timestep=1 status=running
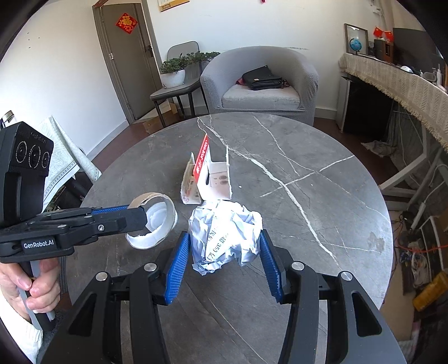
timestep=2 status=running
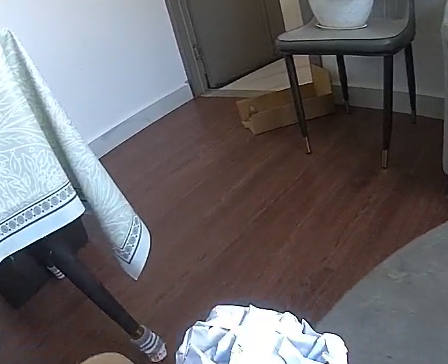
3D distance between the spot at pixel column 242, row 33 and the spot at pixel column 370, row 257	1.955 meters
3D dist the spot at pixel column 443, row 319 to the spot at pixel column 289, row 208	1.009 meters
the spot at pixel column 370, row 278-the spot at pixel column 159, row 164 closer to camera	the spot at pixel column 370, row 278
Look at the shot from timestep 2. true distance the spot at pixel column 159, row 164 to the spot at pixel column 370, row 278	1.535 meters
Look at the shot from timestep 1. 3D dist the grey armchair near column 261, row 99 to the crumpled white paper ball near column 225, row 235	0.986 meters
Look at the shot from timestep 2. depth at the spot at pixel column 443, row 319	0.169 meters
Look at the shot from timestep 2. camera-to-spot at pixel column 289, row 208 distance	1.175 meters
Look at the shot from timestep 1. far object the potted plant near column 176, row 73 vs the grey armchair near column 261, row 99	the potted plant
